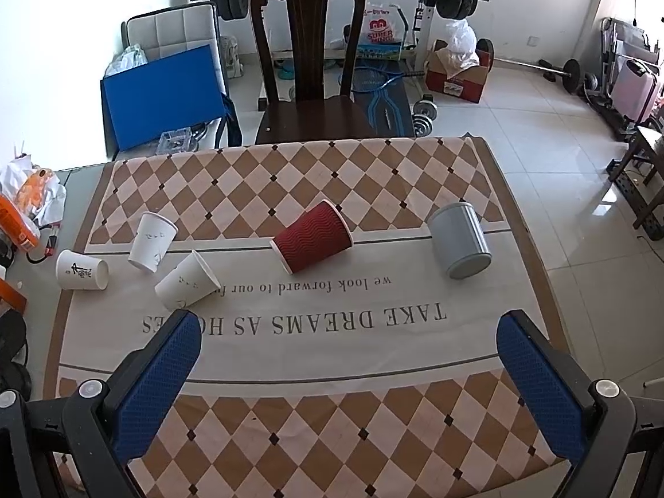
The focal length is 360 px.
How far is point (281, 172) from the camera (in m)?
0.687
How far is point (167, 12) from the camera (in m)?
1.081
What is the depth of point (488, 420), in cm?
41.3
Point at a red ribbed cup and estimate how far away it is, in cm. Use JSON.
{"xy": [313, 235], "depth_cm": 51.8}
